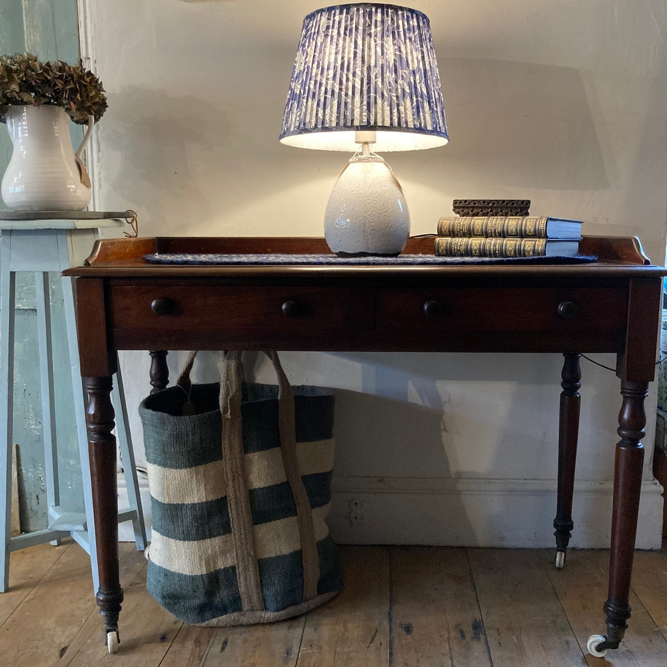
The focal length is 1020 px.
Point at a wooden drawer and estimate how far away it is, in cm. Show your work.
Location: (501, 309)
Edges: (377, 309), (625, 309)
Apparent size = 625 − 377 = 248 px
Real size ≈ 45.7 cm
Distance = focal length × real size / apparent size = 1020 × 45.7 / 248 = 188.0 cm
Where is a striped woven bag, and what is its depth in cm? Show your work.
Location: (239, 498)
Edges: (233, 353), (245, 624)
Apparent size = √((245 − 233)² + (624 − 353)²) = 271 px
Real size ≈ 55.9 cm
Distance = focal length × real size / apparent size = 1020 × 55.9 / 271 = 210.4 cm
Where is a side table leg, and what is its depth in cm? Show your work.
Location: (105, 503)
Edges: (97, 378), (111, 651)
Apparent size = √((111 − 97)² + (651 − 378)²) = 273 px
Real size ≈ 52.8 cm
Distance = focal length × real size / apparent size = 1020 × 52.8 / 273 = 197.3 cm
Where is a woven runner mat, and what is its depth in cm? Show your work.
Location: (350, 259)
Edges: (143, 256), (597, 259)
Apparent size = √((597 − 143)² + (259 − 256)²) = 454 px
Real size ≈ 88.1 cm
Distance = focal length × real size / apparent size = 1020 × 88.1 / 454 = 197.9 cm
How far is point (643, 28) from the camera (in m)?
2.278
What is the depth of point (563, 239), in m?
2.007
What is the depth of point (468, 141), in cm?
234.1
